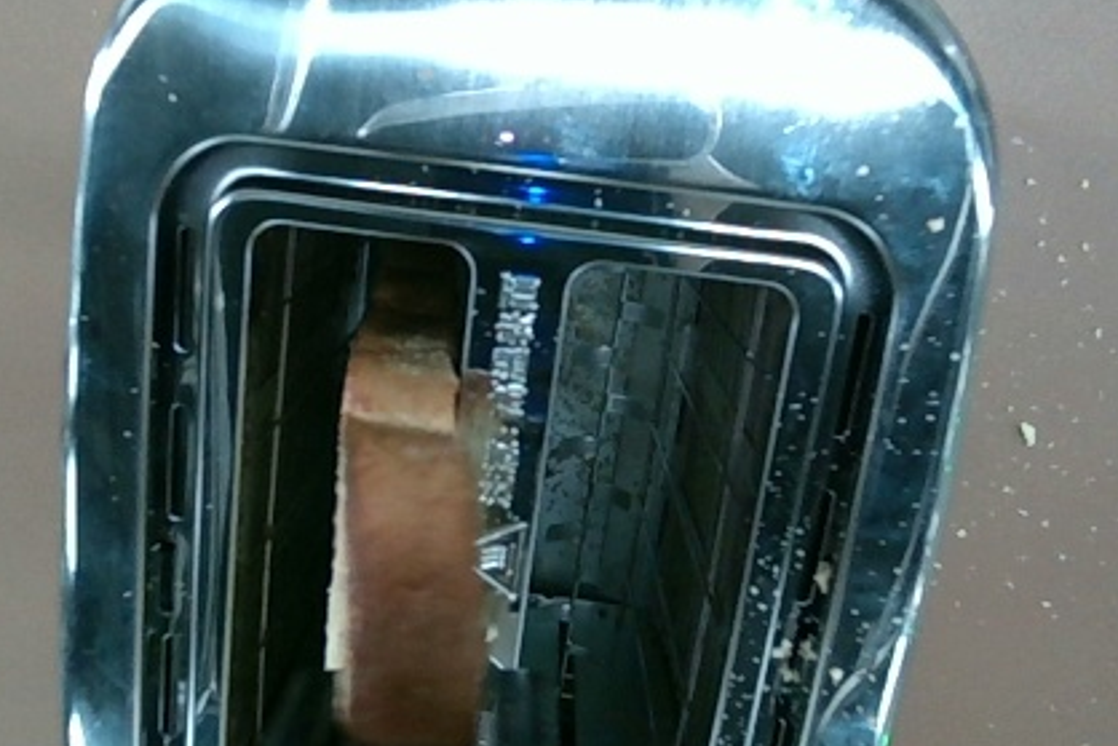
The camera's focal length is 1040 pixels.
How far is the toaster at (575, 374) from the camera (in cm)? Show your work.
Real size ≈ 14.7 cm
Opposite edges: (71, 354), (964, 390)
Size in the image = √((964 − 71)² + (390 − 354)²) = 894 px
Depth = focal length × real size ÷ size in the image = 1040 × 14.7 ÷ 894 = 17.1 cm
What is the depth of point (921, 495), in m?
0.171
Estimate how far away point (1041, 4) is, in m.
0.319
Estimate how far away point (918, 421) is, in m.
0.167
